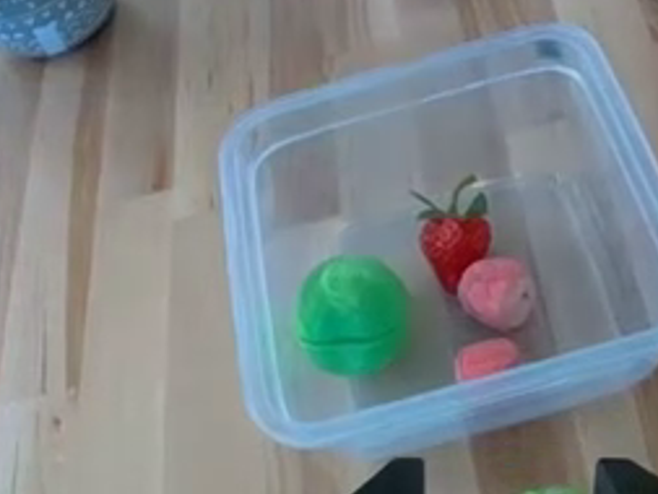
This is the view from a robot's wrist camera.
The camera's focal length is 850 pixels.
Prompt: Which of the tupperware or the green ball would a compact lightbox less easily hold for photographing?
Response: The tupperware

Prompt: If you could just squeeze the green ball through an opening, would the tupperware make it through that same opening?
Response: No

Prompt: Cropping slivers off the image's lower edge, which object is lost sooner, the green ball or the tupperware?
Response: The green ball

